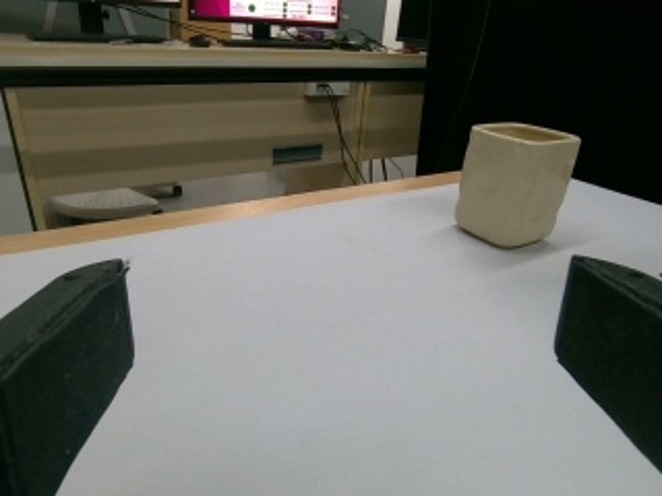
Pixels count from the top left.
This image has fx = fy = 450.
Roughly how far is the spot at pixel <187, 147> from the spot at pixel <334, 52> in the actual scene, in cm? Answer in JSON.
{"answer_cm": 57}
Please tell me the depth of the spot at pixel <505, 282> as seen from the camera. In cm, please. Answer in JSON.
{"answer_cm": 40}
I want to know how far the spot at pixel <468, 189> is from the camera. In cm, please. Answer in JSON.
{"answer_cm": 46}
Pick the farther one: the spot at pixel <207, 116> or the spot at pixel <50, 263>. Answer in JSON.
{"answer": "spot at pixel <207, 116>"}
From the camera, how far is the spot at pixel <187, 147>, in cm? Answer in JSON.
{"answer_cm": 145}
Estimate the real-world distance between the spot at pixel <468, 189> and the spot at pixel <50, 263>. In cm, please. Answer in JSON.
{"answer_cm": 40}
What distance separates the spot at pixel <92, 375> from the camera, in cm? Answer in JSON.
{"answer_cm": 7}
